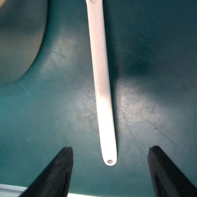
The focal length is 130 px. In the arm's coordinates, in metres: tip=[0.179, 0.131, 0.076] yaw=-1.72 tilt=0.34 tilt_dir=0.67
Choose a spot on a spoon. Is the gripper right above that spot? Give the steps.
Spoon: pixel (99, 53)
Spot straight below the gripper: (122, 113)
Gap right in the image ≈ -0.028 m
Gap up in the image ≈ 0.068 m
Image right, in the arm's axes = (cos(yaw), sin(yaw)) = (cos(-1.72), sin(-1.72)) = (-0.149, -0.989)
Image up, in the arm's axes = (-sin(yaw), cos(yaw)) = (0.989, -0.149)
Move = gap right * image right + gap up * image up = -0.028 * (-0.149, -0.989) + 0.068 * (0.989, -0.149) = (0.071, 0.018) m
New position = tip + move = (0.179, 0.131) + (0.071, 0.018) = (0.250, 0.149) m
Distance to move = sqrt(0.071^2 + 0.018^2) = 0.073 m
Lined up (within 0.02 m)? 0.073 >= 0.02, so no
